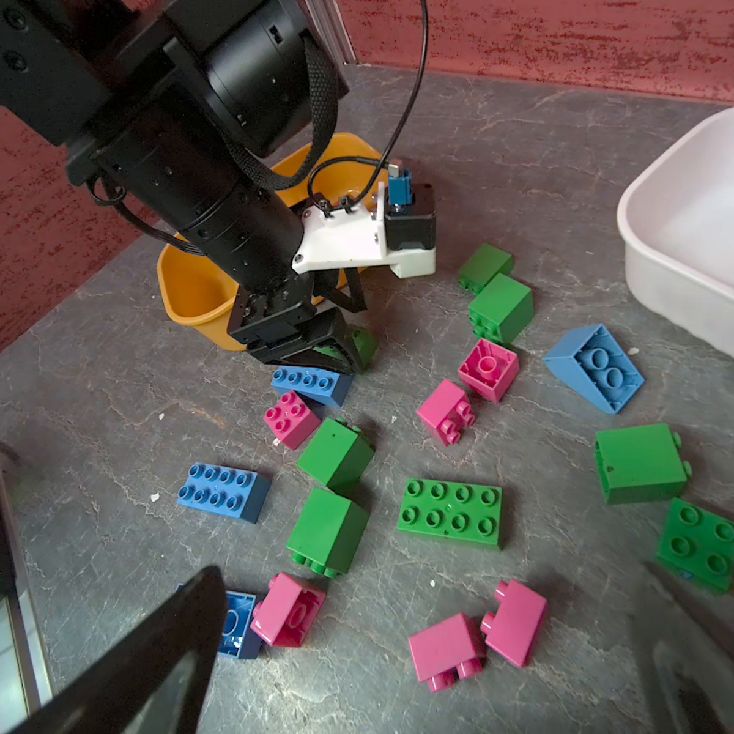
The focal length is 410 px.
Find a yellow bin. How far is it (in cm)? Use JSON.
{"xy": [197, 289], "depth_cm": 44.6}
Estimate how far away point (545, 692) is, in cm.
21.2
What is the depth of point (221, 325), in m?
0.372
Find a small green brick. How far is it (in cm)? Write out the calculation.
Position in the image: (699, 541)
Edges: (686, 579), (714, 514)
Apparent span = sqrt((714 - 686)^2 + (579 - 514)^2) = 71 px
Actual span ≈ 3.5 cm
Depth = focal length * actual span / apparent span = 410 * 3.5 / 71 = 20.2 cm
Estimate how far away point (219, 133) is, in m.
0.214
